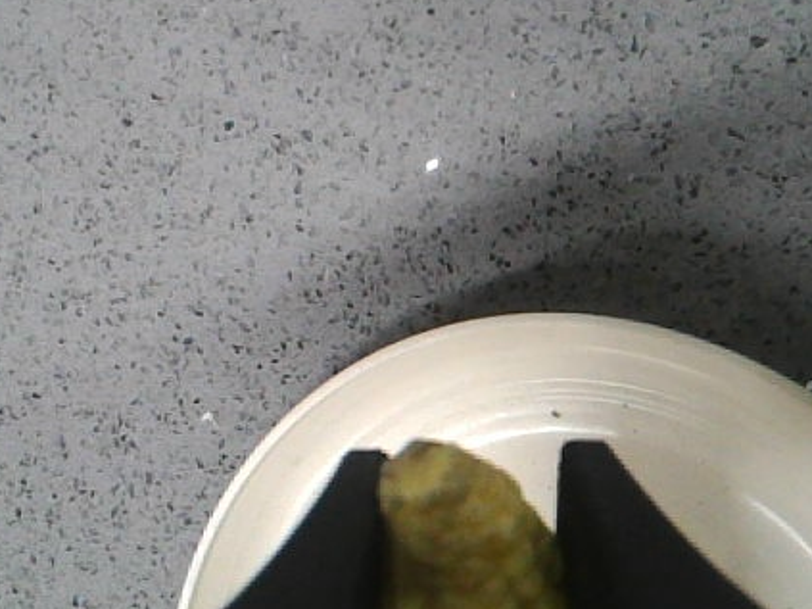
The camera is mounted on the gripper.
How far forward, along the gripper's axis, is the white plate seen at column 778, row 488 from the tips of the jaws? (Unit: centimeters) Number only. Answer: 7.5
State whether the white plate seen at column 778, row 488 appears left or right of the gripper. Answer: right
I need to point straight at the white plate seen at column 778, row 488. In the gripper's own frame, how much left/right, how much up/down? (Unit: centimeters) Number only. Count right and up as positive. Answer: 6.8, -4.9
